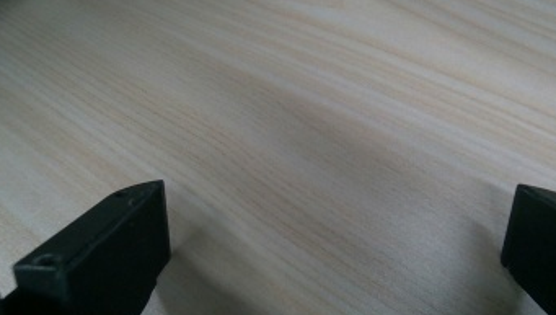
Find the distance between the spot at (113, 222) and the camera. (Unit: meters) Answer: 0.066 m
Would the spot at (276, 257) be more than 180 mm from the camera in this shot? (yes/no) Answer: No
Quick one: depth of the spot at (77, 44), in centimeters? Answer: 14.2 cm
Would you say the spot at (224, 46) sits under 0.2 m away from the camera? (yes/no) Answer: Yes
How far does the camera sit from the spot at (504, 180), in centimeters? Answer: 10.5 cm
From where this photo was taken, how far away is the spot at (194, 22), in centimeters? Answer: 14.5 cm
